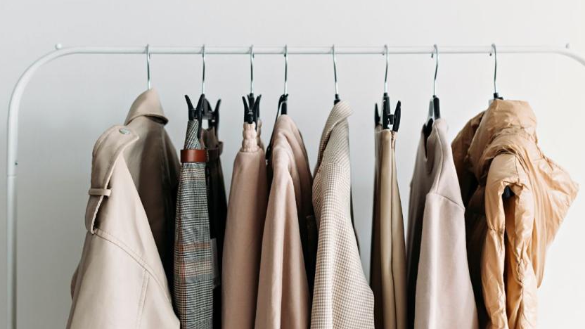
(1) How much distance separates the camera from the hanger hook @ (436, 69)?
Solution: approximately 1.26 meters
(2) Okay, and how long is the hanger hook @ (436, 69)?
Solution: approximately 0.08 meters
